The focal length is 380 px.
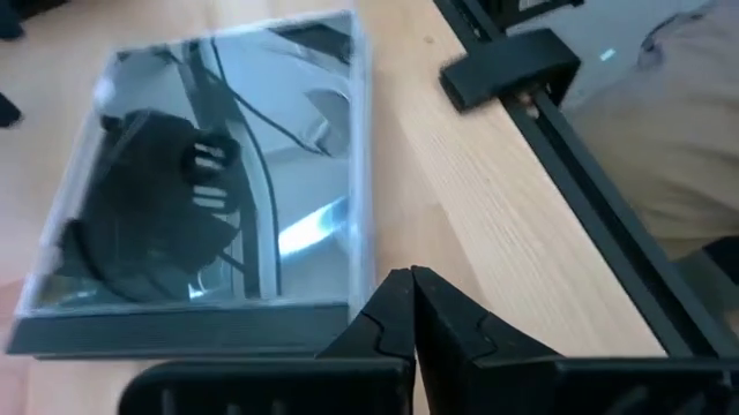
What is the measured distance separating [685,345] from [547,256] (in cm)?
4.8

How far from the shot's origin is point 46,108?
0.733 feet

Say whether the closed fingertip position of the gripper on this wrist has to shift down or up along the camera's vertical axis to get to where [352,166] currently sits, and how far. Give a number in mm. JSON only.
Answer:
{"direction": "up", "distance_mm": 37}

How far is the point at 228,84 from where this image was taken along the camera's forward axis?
0.551 feet

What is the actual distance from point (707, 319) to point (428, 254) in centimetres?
9.2

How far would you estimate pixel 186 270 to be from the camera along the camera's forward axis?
0.137m

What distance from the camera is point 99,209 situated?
0.488 feet

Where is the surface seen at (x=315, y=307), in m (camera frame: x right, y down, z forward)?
(-0.018, 0.030, 0.117)

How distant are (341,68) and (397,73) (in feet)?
0.118

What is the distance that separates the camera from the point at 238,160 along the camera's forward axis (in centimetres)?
15.5

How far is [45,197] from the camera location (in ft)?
0.641

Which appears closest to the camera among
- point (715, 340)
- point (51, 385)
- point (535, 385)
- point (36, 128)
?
point (535, 385)

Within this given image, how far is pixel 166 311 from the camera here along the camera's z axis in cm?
12.6

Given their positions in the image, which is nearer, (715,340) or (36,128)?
(715,340)

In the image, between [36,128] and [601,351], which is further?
[36,128]

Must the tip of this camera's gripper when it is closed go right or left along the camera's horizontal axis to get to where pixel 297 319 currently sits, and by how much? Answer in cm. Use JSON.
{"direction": "left", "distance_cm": 3.4}

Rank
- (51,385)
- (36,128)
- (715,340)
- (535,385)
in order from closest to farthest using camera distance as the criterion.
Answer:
(535,385), (715,340), (51,385), (36,128)

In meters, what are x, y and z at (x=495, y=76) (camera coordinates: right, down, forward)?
(0.054, -0.060, 0.164)

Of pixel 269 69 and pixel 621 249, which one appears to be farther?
pixel 269 69

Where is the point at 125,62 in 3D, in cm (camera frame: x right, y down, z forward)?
(-11.8, -7.1, 17.6)

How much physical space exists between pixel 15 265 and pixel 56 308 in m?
0.078

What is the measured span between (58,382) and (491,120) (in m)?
0.214

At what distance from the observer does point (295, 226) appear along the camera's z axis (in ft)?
0.469

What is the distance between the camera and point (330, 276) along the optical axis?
130 millimetres

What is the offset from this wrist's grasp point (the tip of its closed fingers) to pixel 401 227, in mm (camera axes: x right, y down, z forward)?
(1, -13, 43)

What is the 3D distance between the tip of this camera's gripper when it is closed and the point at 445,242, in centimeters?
4.2
